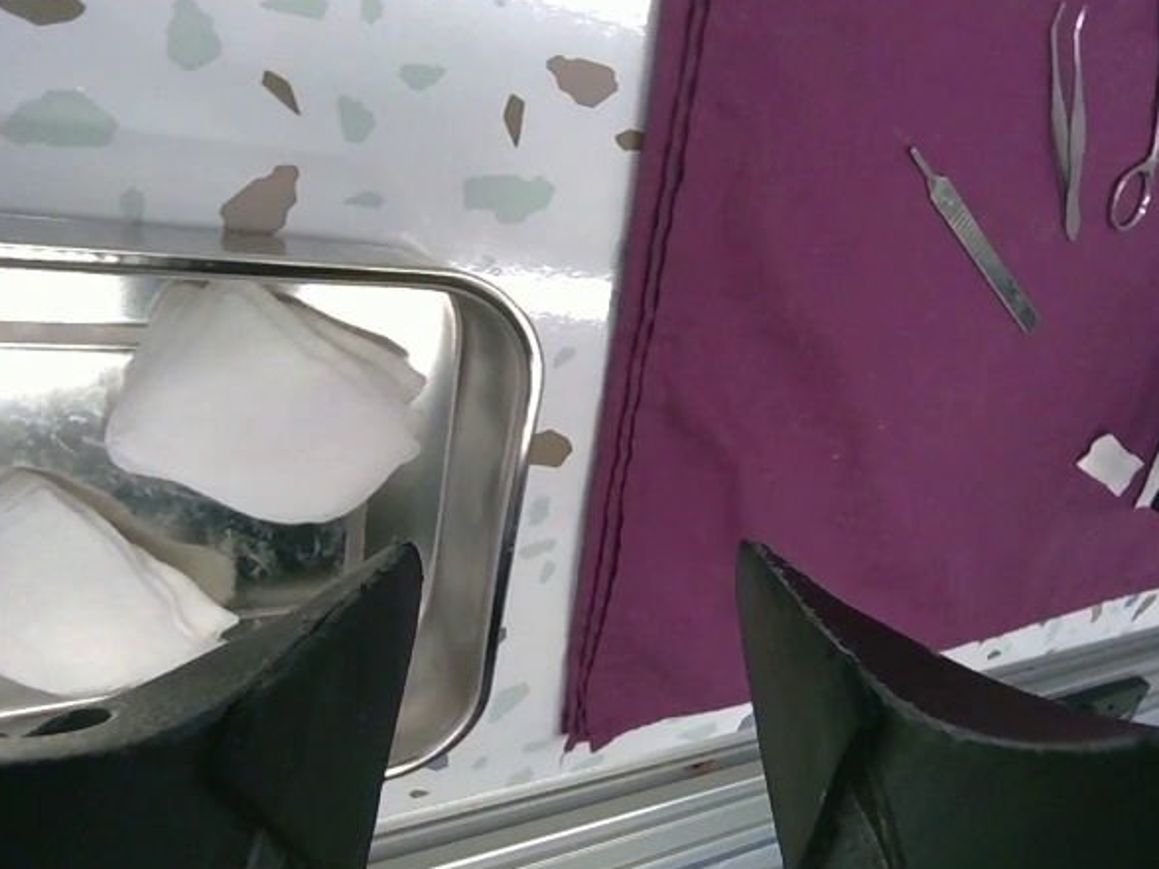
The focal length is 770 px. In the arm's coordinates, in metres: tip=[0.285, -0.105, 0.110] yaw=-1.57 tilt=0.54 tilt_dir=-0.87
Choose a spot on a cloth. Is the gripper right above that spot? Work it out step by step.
Cloth: pixel (251, 402)
Where the gripper would land: (454, 363)
Offset right in the image: about -0.054 m
Offset up in the image: about 0.005 m (measured in the arm's xy plane; from this camera angle, the point appears below the landing spot)
Image right, in the arm's axes = (cos(yaw), sin(yaw)) = (cos(-1.57), sin(-1.57)) = (0.001, -1.000)
Image up, in the arm's axes = (-sin(yaw), cos(yaw)) = (1.000, 0.001)
Move = offset right * image right + offset up * image up = -0.054 * (0.001, -1.000) + 0.005 * (1.000, 0.001) = (0.005, 0.054) m
Target = tip + move = (0.285, -0.105) + (0.005, 0.054) = (0.290, -0.051) m
Length of the move = sqrt(0.005^2 + 0.054^2) = 0.054 m
Lined up (within 0.02 m)? 0.054 >= 0.02, so no
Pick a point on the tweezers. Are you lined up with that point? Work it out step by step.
Tweezers: pixel (1067, 127)
Where the gripper would land: (454, 363)
Offset right in the image: about 0.242 m
Offset up in the image: about 0.054 m
Image right, in the arm's axes = (cos(yaw), sin(yaw)) = (cos(-1.57), sin(-1.57)) = (0.001, -1.000)
Image up, in the arm's axes = (-sin(yaw), cos(yaw)) = (1.000, 0.001)
Move = offset right * image right + offset up * image up = 0.242 * (0.001, -1.000) + 0.054 * (1.000, 0.001) = (0.054, -0.242) m
Target = tip + move = (0.285, -0.105) + (0.054, -0.242) = (0.339, -0.347) m
Length of the move = sqrt(0.054^2 + (-0.242)^2) = 0.248 m
Lined up (within 0.02 m)? 0.248 >= 0.02, so no
